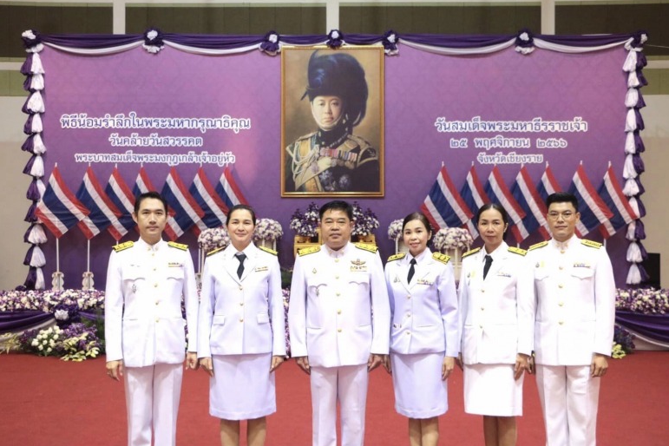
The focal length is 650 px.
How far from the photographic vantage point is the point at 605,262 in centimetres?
329

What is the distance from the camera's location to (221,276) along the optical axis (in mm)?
3331

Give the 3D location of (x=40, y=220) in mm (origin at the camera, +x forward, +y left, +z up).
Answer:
(8838, 4020, 30)

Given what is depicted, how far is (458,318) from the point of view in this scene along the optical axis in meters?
3.36

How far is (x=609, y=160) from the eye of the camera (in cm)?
909

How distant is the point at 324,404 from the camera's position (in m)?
3.25

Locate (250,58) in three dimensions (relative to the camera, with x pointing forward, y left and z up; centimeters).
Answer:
(922, 120, 234)

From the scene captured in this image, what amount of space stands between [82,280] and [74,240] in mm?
594

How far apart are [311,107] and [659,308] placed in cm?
515

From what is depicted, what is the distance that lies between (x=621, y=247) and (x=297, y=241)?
4.58m

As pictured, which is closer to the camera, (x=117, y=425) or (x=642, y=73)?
(x=117, y=425)

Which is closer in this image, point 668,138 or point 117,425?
point 117,425

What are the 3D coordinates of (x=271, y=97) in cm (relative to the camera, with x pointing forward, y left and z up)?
(923, 90, 179)

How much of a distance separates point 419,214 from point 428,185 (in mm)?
5951

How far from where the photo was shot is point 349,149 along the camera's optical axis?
9138 millimetres

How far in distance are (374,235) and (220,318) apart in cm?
591

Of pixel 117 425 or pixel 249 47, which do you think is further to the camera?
pixel 249 47

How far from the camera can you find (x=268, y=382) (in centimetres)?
334

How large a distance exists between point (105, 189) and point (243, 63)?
264cm

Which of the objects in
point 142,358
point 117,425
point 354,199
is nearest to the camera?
point 142,358

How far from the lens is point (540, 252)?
11.2 feet

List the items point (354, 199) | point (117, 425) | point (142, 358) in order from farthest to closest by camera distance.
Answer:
1. point (354, 199)
2. point (117, 425)
3. point (142, 358)

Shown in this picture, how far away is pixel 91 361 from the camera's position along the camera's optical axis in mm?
6825
